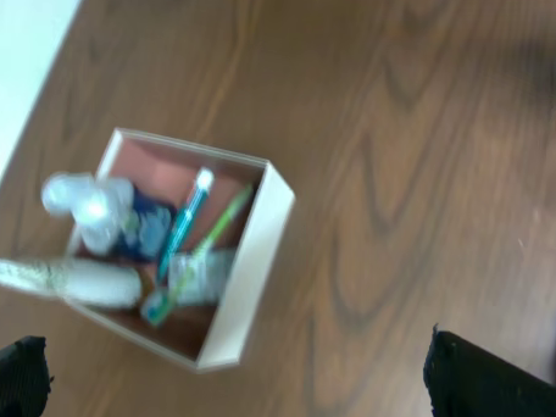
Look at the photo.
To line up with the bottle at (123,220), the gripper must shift left.
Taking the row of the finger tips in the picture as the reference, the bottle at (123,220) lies above it.
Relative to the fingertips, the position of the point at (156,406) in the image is lower.
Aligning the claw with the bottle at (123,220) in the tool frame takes 10 centimetres left and 11 centimetres down.
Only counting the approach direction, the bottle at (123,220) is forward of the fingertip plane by 28 centimetres.
